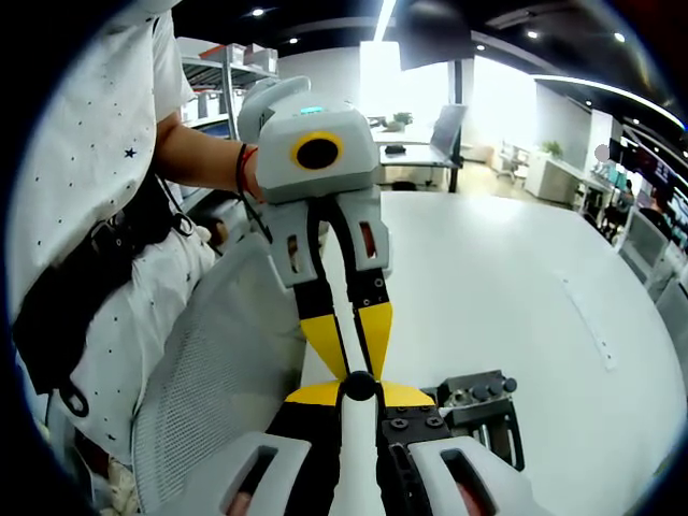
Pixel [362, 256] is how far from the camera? 144 millimeters
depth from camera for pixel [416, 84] 3060 millimeters
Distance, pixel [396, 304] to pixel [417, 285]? 66 millimeters
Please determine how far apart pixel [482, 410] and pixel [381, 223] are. 237 millimeters
